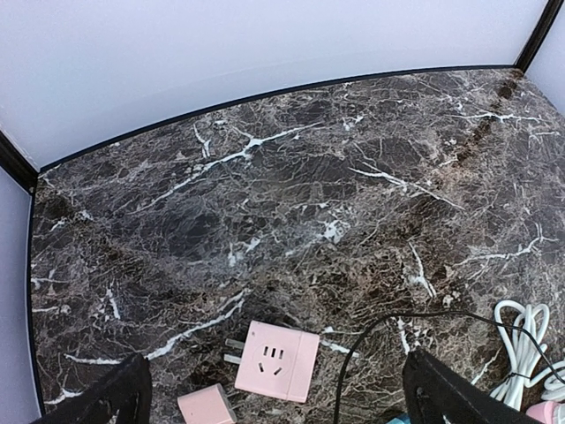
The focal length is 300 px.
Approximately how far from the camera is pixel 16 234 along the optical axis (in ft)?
1.16

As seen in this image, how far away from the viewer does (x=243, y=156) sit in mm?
396

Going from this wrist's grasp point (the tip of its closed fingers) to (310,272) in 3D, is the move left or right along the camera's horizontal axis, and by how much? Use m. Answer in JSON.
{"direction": "right", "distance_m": 0.035}

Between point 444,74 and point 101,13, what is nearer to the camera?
point 101,13

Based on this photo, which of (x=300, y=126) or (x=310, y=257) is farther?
(x=300, y=126)

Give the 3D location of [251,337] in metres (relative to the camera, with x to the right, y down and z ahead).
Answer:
(-0.019, 0.101, 0.232)

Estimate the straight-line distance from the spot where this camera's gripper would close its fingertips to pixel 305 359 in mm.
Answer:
147

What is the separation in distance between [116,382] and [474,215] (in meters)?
0.43

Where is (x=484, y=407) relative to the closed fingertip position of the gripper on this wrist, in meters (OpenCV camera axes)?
(0.050, -0.005, -0.040)

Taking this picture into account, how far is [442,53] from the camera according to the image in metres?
0.51

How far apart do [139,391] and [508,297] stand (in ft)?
1.33

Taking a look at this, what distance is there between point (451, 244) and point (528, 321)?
0.460ft

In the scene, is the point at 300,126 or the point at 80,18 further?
the point at 300,126

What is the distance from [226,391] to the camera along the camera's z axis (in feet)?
0.85

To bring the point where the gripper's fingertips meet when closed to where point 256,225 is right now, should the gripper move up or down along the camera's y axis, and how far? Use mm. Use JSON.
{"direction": "up", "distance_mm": 40}

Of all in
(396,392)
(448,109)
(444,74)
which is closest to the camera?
(396,392)

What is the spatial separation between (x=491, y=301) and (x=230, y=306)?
31.0 centimetres

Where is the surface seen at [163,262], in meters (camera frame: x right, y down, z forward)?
(-0.126, 0.056, 0.326)

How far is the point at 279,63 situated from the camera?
0.44m

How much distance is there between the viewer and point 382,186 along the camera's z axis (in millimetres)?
372

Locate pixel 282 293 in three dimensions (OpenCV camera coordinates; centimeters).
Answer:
(0.8, 8.4, 31.0)

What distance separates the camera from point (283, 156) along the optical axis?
395mm

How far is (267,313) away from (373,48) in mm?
462

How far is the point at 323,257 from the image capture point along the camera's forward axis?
0.33 metres

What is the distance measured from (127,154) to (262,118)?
0.677 ft

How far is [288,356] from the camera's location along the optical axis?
8.86 inches

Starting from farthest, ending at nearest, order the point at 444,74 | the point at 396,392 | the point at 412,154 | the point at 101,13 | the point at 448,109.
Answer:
the point at 444,74 → the point at 448,109 → the point at 412,154 → the point at 101,13 → the point at 396,392
